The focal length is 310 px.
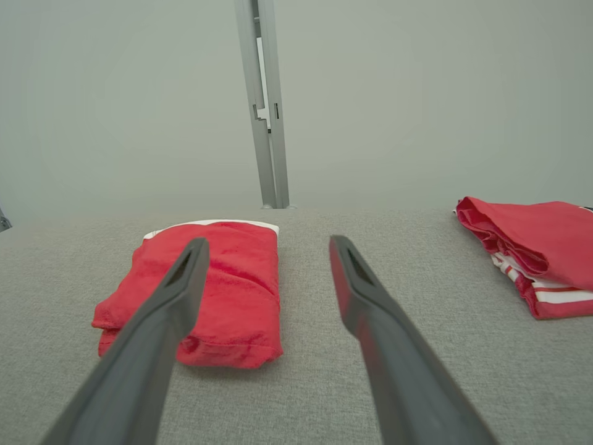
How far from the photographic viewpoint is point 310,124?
2.382 ft

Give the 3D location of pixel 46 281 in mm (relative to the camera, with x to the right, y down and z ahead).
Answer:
(-319, 76, 349)

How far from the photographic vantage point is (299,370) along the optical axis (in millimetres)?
236

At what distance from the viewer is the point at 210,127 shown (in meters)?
0.764

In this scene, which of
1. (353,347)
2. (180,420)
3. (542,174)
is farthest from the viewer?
(542,174)

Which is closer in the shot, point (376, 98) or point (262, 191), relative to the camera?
point (376, 98)

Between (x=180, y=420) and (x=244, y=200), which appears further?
(x=244, y=200)

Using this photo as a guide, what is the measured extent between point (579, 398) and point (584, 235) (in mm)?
191

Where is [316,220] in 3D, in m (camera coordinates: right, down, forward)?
(0.029, -0.003, 0.457)

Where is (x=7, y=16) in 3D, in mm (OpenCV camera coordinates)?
(-756, -544, 675)

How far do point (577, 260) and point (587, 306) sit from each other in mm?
45

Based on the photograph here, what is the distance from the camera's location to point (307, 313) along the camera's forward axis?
285mm

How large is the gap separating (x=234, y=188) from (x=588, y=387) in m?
0.750

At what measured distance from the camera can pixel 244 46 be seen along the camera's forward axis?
2.203ft

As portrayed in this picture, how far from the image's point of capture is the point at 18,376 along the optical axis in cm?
23.4

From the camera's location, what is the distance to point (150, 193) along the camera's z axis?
34.49 inches

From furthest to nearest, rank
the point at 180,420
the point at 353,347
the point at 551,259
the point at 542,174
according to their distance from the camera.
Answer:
1. the point at 542,174
2. the point at 551,259
3. the point at 353,347
4. the point at 180,420

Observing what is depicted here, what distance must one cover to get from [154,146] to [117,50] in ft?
0.804

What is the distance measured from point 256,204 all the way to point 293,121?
0.250 meters

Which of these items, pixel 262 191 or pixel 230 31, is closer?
pixel 230 31

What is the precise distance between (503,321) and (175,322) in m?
0.288

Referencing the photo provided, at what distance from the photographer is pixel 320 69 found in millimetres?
669

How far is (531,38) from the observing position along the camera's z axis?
60.8 cm
